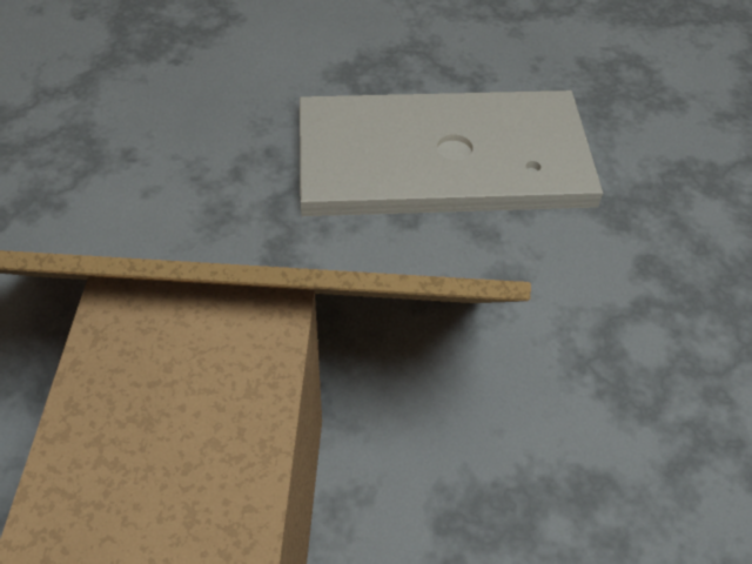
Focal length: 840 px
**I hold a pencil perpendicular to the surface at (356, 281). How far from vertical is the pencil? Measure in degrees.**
36°

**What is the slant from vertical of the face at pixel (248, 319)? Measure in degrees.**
90°

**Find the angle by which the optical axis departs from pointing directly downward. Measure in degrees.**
37°

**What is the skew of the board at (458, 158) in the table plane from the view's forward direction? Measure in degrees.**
85°

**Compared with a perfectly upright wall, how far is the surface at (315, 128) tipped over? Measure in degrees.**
90°

